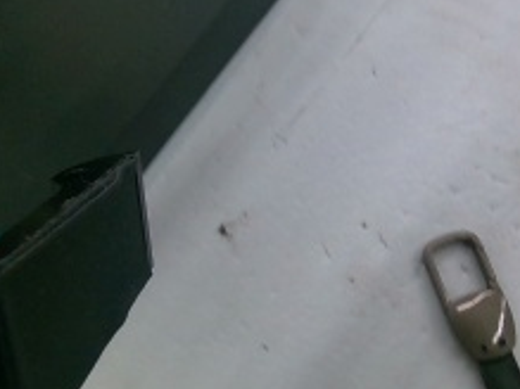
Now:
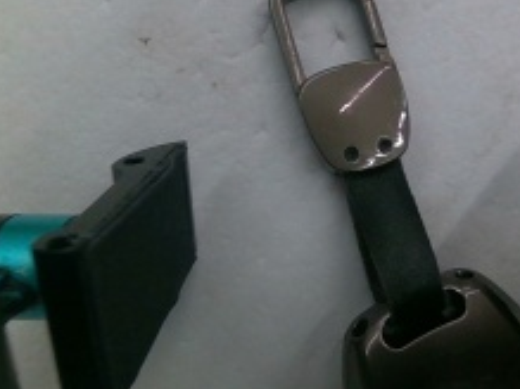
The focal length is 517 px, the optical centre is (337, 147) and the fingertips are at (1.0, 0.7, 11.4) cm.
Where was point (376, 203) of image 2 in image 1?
[501, 381]
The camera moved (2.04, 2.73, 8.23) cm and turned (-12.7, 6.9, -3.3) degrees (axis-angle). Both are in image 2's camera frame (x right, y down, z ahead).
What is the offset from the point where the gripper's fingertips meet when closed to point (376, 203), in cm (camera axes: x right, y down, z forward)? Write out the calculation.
Same point in image 1: (501, 381)
Lens distortion: small
With the camera's turn undone = (501, 381) rotated by (12.7, -6.9, 3.3) degrees = (416, 255)
Disparity in y = 255 − 203 = 52 px
Pixels from centre = 255 − 147 = 108 px
Depth = (focal length × move down − pixels from centre × move ahead) ÷ disparity = (517 × 2.73 − 108 × 8.23) ÷ 52 = (1411.41 − 888.84) ÷ 52 = 522.57 ÷ 52 = 10.0 cm
Right of the camera = (x − centre x) × depth ÷ focal length = (376 − 337) × 10.0 ÷ 517 = 0.8 cm
Down from the camera = (y − centre y) × depth ÷ focal length = (203 − 147) × 10.0 ÷ 517 = 1.1 cm
From the fingertips = (right, down, depth) − fingertips = (0.8, 1.1, 10.0) − (1.0, 0.7, 11.4) = (-0.2, 0.4, -1.4) cm
Would the fingertips close on that exact spot? yes
